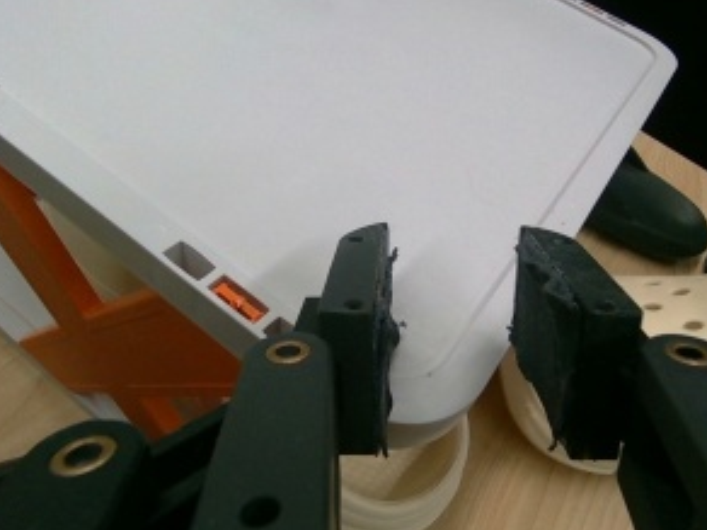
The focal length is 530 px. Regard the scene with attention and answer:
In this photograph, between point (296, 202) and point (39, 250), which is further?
point (39, 250)

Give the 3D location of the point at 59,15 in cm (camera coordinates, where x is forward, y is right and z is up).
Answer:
(15.7, -8.3, 7.1)

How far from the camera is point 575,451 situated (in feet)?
0.253

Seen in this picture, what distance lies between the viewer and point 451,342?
110 mm

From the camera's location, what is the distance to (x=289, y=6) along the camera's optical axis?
0.187m

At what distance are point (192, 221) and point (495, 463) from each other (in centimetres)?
22.1

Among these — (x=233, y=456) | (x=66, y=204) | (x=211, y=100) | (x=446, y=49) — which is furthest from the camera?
(x=446, y=49)

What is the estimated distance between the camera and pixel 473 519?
25.3 cm

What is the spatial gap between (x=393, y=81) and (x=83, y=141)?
0.305ft

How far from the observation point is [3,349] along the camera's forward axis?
26.7 cm

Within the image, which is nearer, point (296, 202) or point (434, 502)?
point (296, 202)

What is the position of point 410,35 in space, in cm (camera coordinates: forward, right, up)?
(19.3, 2.1, 8.5)

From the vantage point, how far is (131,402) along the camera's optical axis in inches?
7.45

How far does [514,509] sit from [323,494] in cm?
24.7

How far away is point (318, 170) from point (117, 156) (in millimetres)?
47

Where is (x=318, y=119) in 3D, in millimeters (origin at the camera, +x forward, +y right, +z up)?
(151, -10, 41)

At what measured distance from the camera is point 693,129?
0.747m

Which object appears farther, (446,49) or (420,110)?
(446,49)

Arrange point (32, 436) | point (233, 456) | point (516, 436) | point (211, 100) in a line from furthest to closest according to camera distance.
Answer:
point (516, 436), point (32, 436), point (211, 100), point (233, 456)

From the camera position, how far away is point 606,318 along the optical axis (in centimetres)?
6.9

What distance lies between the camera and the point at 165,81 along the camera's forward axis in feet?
0.487

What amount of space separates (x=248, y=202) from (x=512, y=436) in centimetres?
22.3

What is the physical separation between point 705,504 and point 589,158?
0.133 metres
